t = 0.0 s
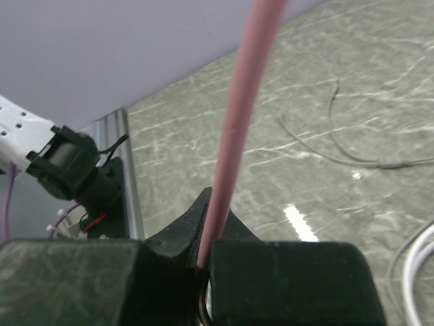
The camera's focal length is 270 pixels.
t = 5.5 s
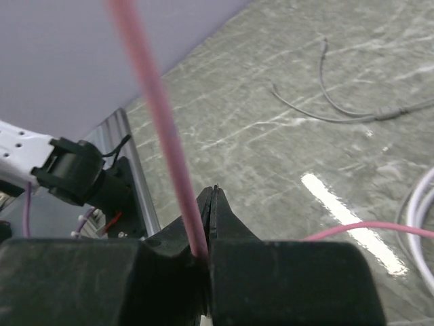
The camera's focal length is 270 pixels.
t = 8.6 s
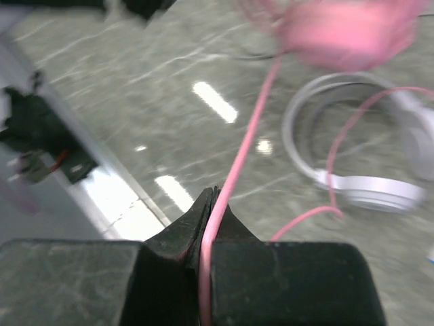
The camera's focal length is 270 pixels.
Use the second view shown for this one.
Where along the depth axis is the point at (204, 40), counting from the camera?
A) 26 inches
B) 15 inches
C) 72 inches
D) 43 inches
A
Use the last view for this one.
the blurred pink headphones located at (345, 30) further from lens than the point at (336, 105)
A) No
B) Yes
A
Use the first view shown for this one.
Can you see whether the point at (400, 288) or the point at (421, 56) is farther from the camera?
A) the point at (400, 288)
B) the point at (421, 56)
B
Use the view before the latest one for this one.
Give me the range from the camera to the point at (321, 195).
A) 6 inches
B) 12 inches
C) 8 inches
B
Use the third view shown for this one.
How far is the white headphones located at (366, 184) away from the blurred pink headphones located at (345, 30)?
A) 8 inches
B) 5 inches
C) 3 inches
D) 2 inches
A
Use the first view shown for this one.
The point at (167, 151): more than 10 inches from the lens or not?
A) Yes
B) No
A
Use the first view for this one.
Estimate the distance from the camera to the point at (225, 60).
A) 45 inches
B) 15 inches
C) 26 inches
C
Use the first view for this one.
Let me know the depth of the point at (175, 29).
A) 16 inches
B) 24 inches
B
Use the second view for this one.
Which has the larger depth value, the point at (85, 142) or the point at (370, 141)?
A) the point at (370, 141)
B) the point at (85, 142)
B
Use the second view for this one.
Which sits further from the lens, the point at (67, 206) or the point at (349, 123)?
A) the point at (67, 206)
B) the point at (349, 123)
A
